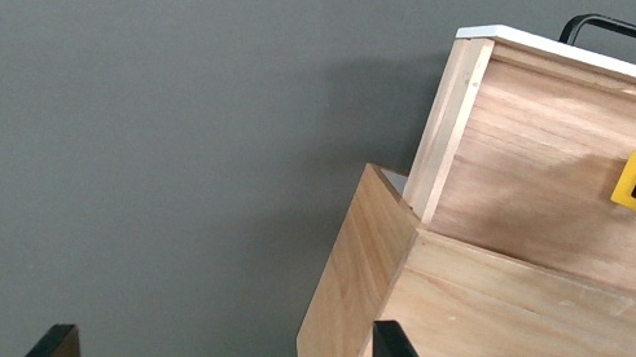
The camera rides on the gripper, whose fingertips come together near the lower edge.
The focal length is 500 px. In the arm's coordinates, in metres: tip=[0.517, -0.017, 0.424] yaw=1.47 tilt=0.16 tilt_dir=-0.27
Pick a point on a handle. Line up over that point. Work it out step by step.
Handle: pixel (609, 23)
Where the gripper would land: (261, 126)
Gap right in the picture ≈ 0.300 m
Gap up in the picture ≈ 0.108 m
Picture right, in the arm's axes = (cos(yaw), sin(yaw)) = (cos(1.47), sin(1.47)) = (0.101, 0.995)
Picture up, in the arm's axes = (-sin(yaw), cos(yaw)) = (-0.995, 0.101)
Move = gap right × picture right + gap up × picture up = 0.300 × (0.101, 0.995) + 0.108 × (-0.995, 0.101) = (-0.077, 0.309) m
Goal = tip + move = (0.517, -0.017) + (-0.077, 0.309) = (0.440, 0.292) m
Distance to move = √((-0.077)² + 0.309²) = 0.318 m
Lined up before the move (within 0.02 m)? 0.318 ≥ 0.02, so no
